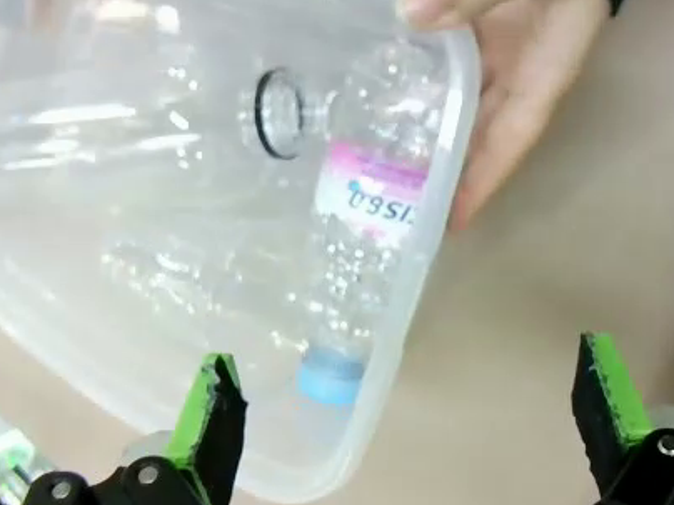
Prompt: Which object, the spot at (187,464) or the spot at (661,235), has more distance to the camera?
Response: The spot at (661,235).

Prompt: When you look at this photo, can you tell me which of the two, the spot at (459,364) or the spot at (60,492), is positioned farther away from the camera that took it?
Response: The spot at (459,364).

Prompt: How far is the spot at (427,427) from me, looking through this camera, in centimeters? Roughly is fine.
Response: 39 cm.

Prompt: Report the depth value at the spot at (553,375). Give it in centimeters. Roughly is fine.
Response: 35 cm.

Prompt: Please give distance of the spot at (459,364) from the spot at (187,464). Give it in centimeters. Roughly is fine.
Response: 29 cm.

